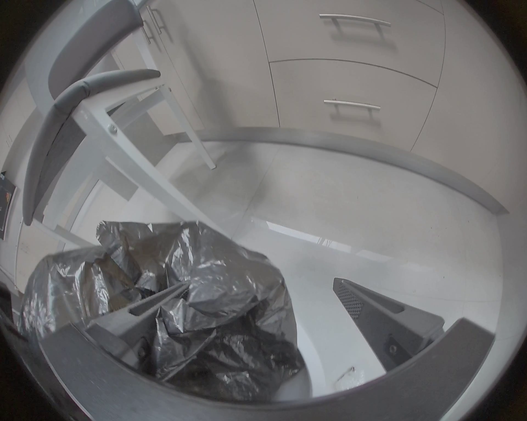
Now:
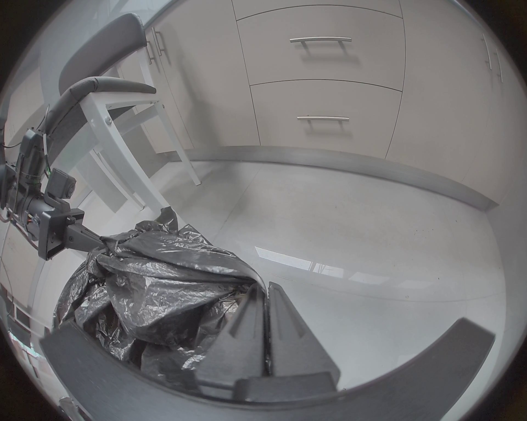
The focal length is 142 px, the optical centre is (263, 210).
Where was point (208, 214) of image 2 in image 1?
[227, 202]
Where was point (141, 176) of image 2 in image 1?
[162, 183]
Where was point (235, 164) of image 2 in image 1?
[251, 144]
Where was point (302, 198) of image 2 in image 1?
[324, 187]
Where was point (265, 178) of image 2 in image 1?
[284, 161]
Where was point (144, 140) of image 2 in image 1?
[150, 123]
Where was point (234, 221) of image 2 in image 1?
[256, 210]
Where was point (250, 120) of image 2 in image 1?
[269, 100]
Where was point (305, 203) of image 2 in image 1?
[327, 193]
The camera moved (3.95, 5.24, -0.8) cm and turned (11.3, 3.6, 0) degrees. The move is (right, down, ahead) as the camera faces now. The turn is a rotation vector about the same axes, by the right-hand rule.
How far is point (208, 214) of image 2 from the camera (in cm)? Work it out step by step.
In image 1: (227, 202)
Lens distortion: small
Without the rotation = (227, 202) rotated by (-11.3, -3.6, 0) degrees = (217, 230)
Disparity in y = 230 - 214 = 16 px
Pixels from centre = 230 - 210 = 20 px
Depth = (focal length * move down - pixels from centre * move ahead) / disparity = (142 * 5.24 - 20 * (-0.8)) / 16 = (744.08 - (-16)) / 16 = 760.08 / 16 = 47.5 cm
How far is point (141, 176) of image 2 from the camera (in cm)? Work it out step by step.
In image 1: (162, 183)
Lens distortion: too large to triangulate
Depth ~ 18.7 cm
